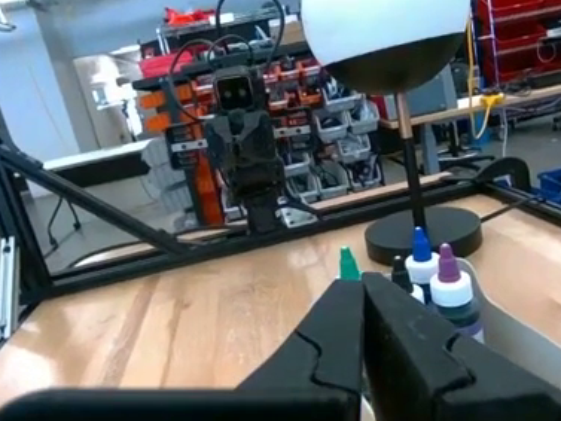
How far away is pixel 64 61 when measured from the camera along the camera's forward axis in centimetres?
462.8

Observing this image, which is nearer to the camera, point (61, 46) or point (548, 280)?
point (548, 280)

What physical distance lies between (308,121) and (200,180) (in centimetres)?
69.6

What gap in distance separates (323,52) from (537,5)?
401.4 cm

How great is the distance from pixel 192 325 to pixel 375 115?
1.812m

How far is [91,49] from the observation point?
4634 mm

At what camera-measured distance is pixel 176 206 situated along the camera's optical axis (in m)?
2.676

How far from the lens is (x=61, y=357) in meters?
0.556

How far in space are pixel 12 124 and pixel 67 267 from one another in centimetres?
446.1

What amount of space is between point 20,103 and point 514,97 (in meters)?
4.316

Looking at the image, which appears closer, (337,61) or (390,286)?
(390,286)

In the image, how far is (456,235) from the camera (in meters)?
0.565

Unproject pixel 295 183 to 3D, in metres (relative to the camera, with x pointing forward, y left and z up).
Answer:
(2.243, -0.074, 0.125)

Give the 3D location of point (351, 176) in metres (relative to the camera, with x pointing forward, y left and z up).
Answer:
(2.243, -0.339, 0.161)

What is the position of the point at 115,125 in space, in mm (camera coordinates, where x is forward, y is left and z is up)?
(4766, 1590, 825)

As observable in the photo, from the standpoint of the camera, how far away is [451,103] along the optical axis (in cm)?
217.4

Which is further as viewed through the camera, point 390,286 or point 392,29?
point 392,29

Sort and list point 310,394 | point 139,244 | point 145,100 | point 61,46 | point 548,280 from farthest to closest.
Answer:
point 61,46
point 145,100
point 139,244
point 548,280
point 310,394

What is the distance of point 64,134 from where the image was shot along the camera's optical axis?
15.508 ft

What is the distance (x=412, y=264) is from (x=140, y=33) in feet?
15.908

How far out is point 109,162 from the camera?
380.3 centimetres

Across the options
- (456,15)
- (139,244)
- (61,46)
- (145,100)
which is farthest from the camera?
(61,46)

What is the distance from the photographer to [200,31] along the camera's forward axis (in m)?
3.387
